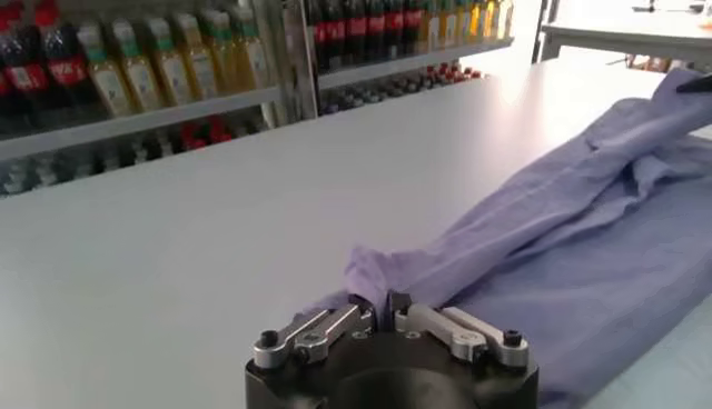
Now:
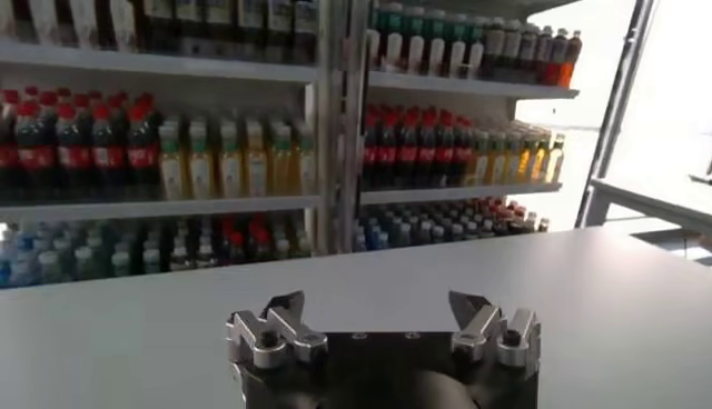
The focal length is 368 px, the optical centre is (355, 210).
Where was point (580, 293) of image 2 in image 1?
[543, 113]
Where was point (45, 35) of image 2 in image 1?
out of view
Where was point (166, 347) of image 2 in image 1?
[170, 217]
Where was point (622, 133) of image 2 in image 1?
out of view
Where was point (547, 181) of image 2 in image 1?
[499, 37]
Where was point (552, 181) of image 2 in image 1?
[504, 36]
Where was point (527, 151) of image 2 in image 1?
[477, 6]
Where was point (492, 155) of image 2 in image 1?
[442, 15]
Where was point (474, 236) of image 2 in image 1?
hidden
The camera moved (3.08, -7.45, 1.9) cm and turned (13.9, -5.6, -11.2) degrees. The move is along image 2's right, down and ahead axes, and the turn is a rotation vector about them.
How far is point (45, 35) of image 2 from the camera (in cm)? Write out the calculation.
Same point in image 1: out of view, so can't triangulate
Estimated depth ≈ 79.4 cm
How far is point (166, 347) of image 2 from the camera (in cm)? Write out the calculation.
Same point in image 1: (170, 217)
Lens distortion: small
With the camera's turn undone = (170, 217) rotated by (-13.9, 5.6, 11.2) degrees = (203, 273)
Disparity in y = 273 − 347 = -74 px
Pixels from centre = 273 − 210 = 63 px
Depth = (focal length × move down − pixels from centre × move ahead) ÷ disparity = (368 × (-7.45) − 63 × 1.9) ÷ (-74) = (-2741.6 − 119.7) ÷ (-74) = -2861.3 ÷ (-74) = 38.7 cm
